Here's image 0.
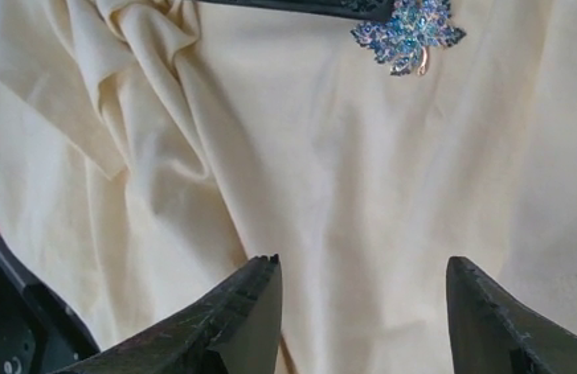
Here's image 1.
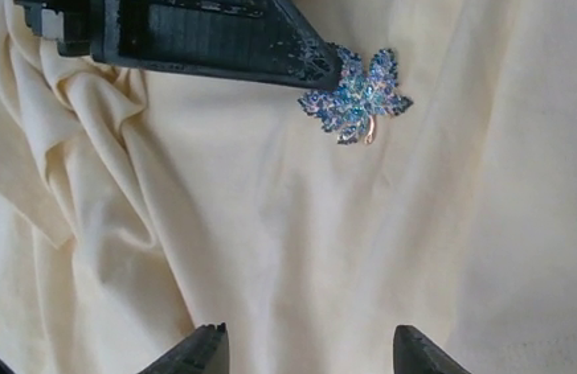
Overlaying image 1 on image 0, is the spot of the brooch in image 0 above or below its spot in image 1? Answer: above
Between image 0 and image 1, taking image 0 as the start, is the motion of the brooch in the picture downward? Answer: yes
